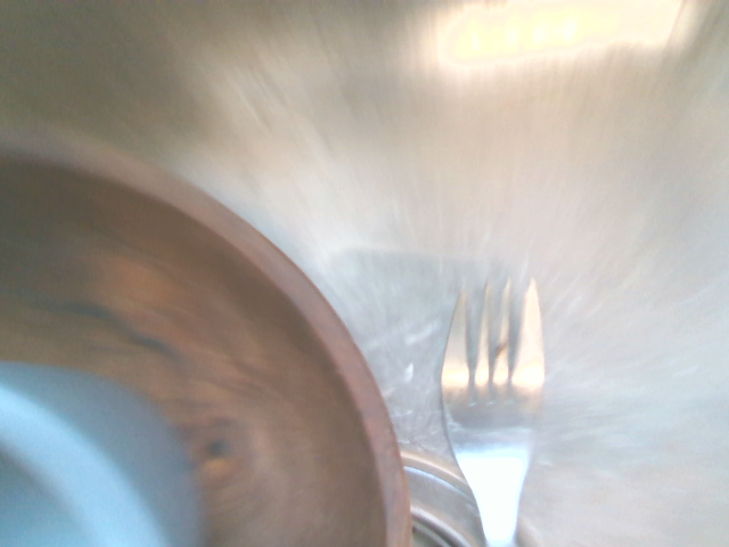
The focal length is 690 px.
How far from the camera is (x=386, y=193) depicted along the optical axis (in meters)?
0.203

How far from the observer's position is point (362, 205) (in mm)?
205

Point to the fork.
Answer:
(496,365)
